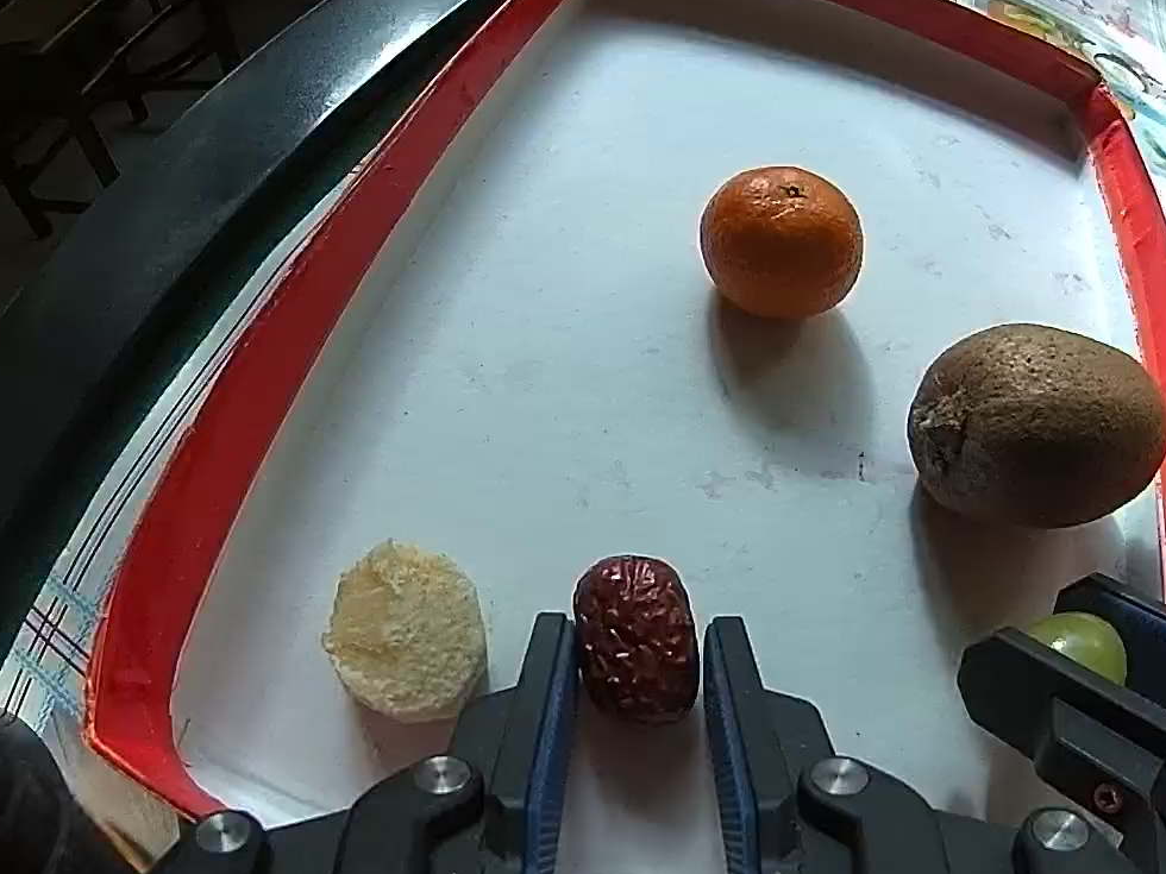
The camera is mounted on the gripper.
- Suppose the frame were flipped horizontally; would the dried red date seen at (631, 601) then be leftward of the kiwi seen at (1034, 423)?
= no
- If you slide a card upward over the picture from the bottom, which of the kiwi or the tangerine seen at (782, 246) disappears later?
= the tangerine
- Would it be false to say the dried red date is to the right of the kiwi from the camera's view?
= yes
- Which is nearer to bumping into the top border of the picture: the tangerine seen at (782, 246) or the dried red date?
= the tangerine
